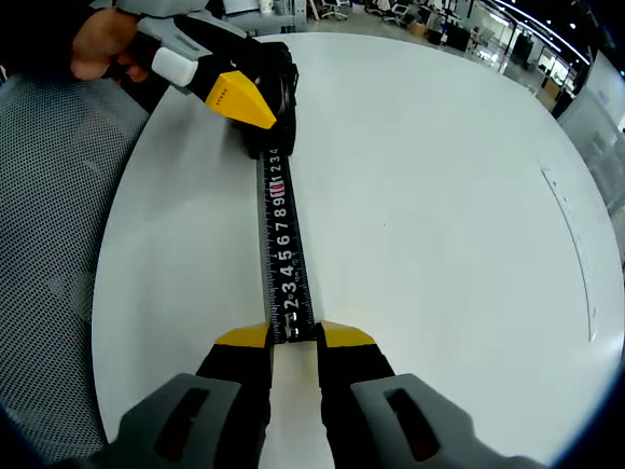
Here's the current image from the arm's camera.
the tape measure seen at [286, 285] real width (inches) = 0.9
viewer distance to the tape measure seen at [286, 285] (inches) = 4.8
